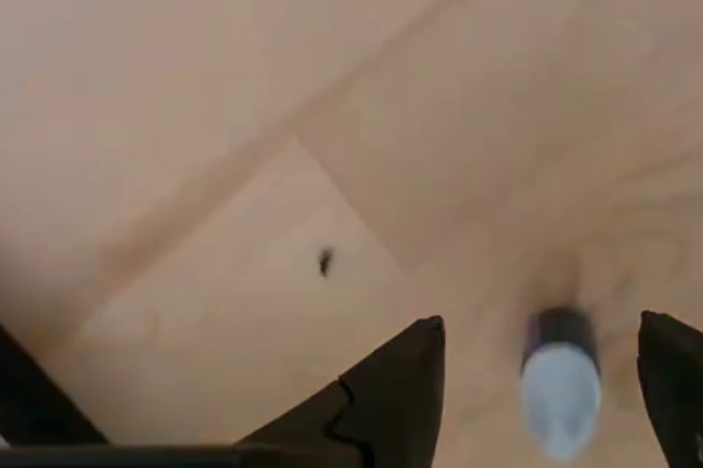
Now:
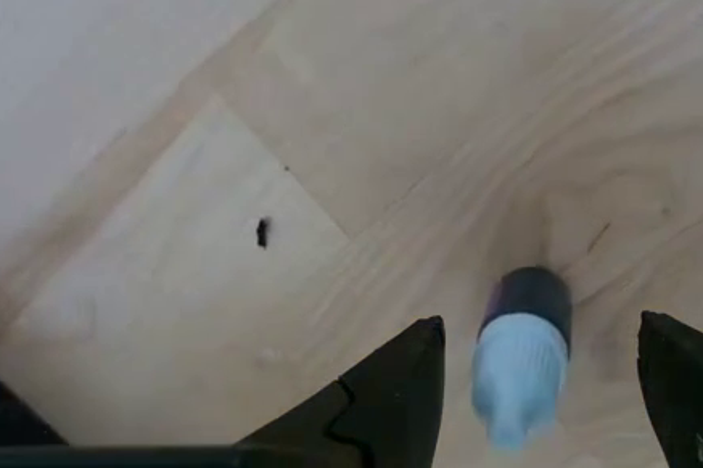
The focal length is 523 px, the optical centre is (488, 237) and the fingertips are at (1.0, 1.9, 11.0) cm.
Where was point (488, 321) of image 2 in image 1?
[532, 351]
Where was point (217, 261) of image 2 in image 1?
[279, 284]
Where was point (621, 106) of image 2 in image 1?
[647, 176]
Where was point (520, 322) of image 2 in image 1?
[562, 351]
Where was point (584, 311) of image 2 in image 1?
[609, 347]
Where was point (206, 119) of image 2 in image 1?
[284, 161]
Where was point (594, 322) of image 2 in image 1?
[616, 357]
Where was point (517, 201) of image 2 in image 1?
[552, 249]
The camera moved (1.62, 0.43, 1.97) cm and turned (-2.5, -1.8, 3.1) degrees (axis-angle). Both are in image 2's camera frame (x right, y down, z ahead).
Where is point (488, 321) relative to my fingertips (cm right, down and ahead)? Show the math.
Same point in image 1: (532, 351)
Lens distortion: small
Corrected for the turn = (532, 351) rotated by (2.5, 1.8, -3.1) degrees = (554, 325)
Disparity in x = 554 - 488 = 66 px
Pixels from centre = 554 - 488 = 66 px
Depth = (focal length * move right - pixels from centre * move ahead) / disparity = (523 * 1.62 - 66 * 1.97) / 66 = (847.26 - 130.02) / 66 = 717.24 / 66 = 10.9 cm
Right of the camera = (x - centre x) * depth / focal length = (488 - 488) * 10.9 / 523 = 0.0 cm
Down from the camera = (y - centre y) * depth / focal length = (321 - 237) * 10.9 / 523 = 1.8 cm
Offset = (right, down, depth) - fingertips = (0.0, 1.8, 10.9) - (1.0, 1.9, 11.0) = (-1.0, -0.1, -0.1) cm
Between the fingers? yes
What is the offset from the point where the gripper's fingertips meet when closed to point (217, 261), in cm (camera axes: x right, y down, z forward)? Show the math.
Same point in image 1: (279, 284)
Lens distortion: small
Corrected for the turn = (279, 284) rotated by (2.5, 1.8, -3.1) degrees = (301, 271)
Disparity in x = 301 - 217 = 84 px
Pixels from centre = 301 - 488 = -187 px
Depth = (focal length * move right - pixels from centre * move ahead) / disparity = (523 * 1.62 - (-187) * 1.97) / 84 = (847.26 - (-368.39)) / 84 = 1215.65 / 84 = 14.5 cm
Right of the camera = (x - centre x) * depth / focal length = (217 - 488) * 14.5 / 523 = -7.5 cm
Down from the camera = (y - centre y) * depth / focal length = (261 - 237) * 14.5 / 523 = 0.7 cm
Offset = (right, down, depth) - fingertips = (-7.5, 0.7, 14.5) - (1.0, 1.9, 11.0) = (-8.5, -1.2, 3.5) cm
Between the fingers? no
